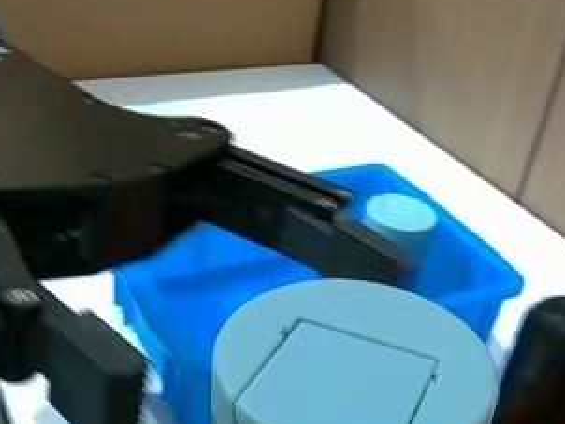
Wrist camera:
From where the picture was taken, the spot at x=120, y=56 is about 85 centimeters away.
The spot at x=433, y=12 lies at roughly 79 centimeters from the camera.
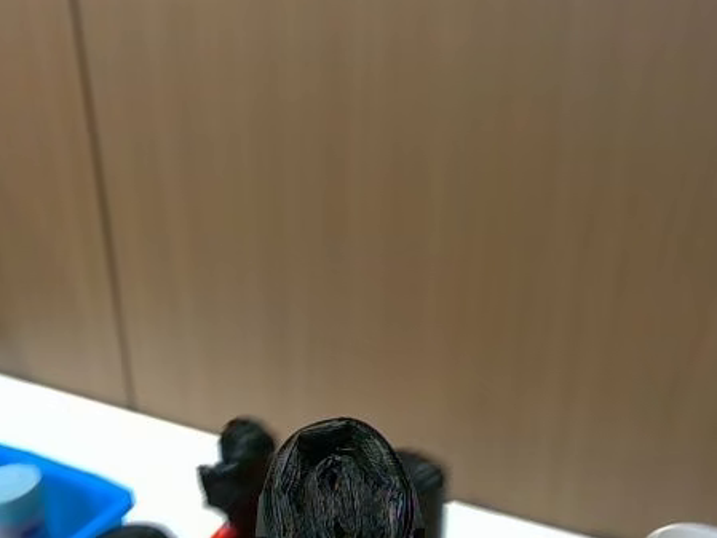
From where the picture was taken, the spot at x=673, y=107 is about 42 centimeters away.
The spot at x=16, y=414 lies at roughly 70 centimeters from the camera.
